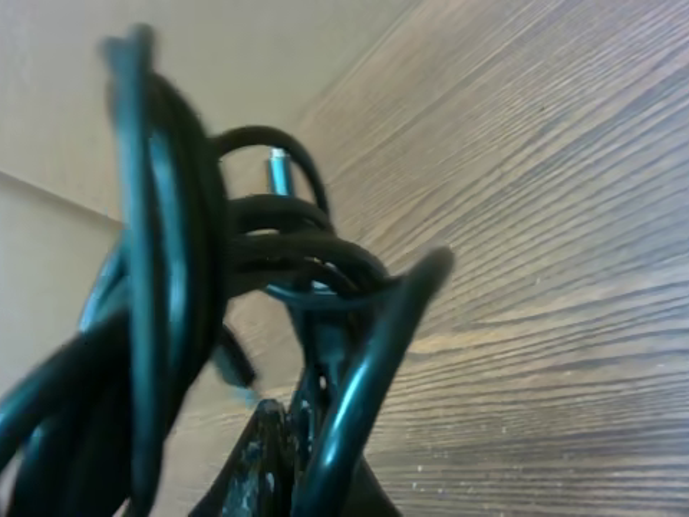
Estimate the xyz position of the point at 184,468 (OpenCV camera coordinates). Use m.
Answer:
(-0.195, 0.255, 0.551)

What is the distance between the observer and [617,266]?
0.828ft

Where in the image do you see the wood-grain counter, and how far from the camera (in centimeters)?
[574,216], 28.0 centimeters

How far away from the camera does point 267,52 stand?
562mm

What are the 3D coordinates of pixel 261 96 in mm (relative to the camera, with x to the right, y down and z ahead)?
(-112, -218, 620)

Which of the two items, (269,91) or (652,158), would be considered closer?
(652,158)

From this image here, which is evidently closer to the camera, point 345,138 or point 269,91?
point 345,138

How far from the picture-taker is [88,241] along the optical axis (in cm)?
91.9

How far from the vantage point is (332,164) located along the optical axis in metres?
0.52

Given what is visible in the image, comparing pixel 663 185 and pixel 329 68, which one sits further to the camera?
pixel 329 68

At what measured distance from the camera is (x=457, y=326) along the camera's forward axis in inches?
12.52

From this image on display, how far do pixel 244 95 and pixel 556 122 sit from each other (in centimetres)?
43.0

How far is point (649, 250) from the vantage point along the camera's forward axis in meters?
0.24

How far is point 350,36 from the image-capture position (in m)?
0.54

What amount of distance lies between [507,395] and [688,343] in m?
0.09

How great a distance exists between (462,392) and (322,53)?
43.7 centimetres

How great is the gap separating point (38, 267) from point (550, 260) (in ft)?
2.93

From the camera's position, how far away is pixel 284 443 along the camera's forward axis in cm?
7.3

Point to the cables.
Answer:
(272, 246)
